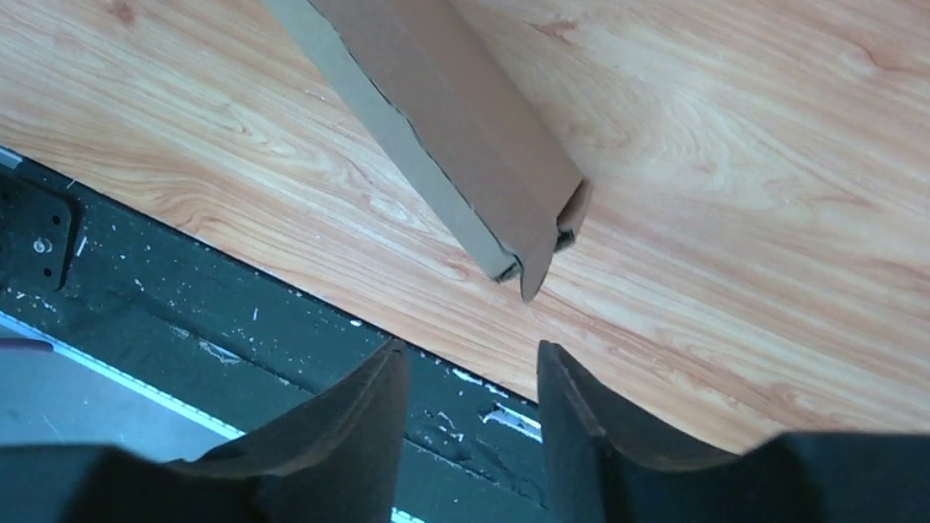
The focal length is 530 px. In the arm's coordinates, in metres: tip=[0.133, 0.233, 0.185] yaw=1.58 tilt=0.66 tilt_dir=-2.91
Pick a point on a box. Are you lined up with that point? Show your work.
Box: pixel (399, 54)
Where the gripper would land if it went straight down: (514, 253)
Error right in the picture ≈ -0.026 m
Error up in the picture ≈ 0.088 m
Picture right, in the arm's axes = (cos(yaw), sin(yaw)) = (cos(1.58), sin(1.58)) = (-0.009, 1.000)
Picture up, in the arm's axes = (-sin(yaw), cos(yaw)) = (-1.000, -0.009)
Move = error right · picture right + error up · picture up = -0.026 · (-0.009, 1.000) + 0.088 · (-1.000, -0.009) = (-0.088, -0.027) m
New position = tip + move = (0.133, 0.233) + (-0.088, -0.027) = (0.045, 0.206) m
Distance to move = √((-0.088)² + (-0.027)²) = 0.092 m
Lined up (within 0.02 m)? 0.092 ≥ 0.02, so no
